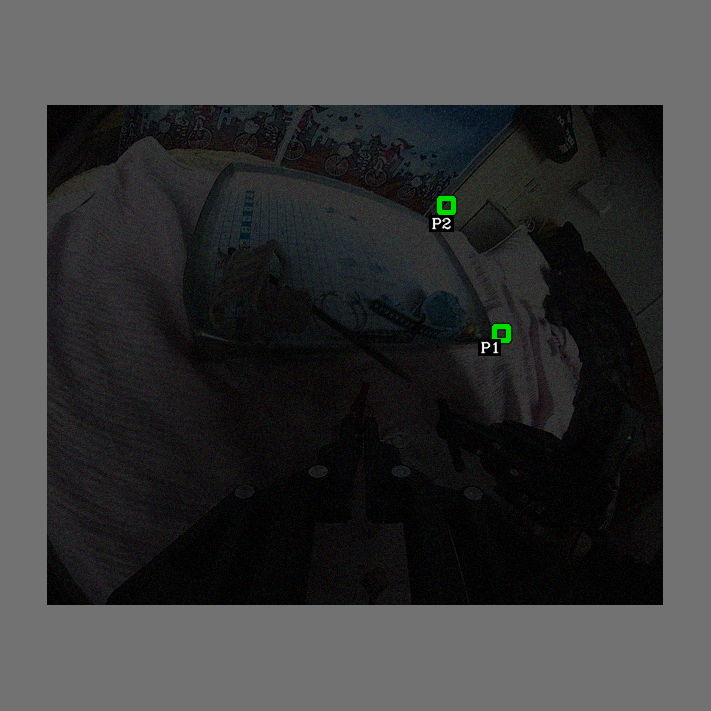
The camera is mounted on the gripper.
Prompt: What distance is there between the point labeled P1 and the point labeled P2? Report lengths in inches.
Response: 40.9 inches.

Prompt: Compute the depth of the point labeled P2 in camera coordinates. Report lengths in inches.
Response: 38.9 inches.

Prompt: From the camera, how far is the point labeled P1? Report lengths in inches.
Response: 14.1 inches.

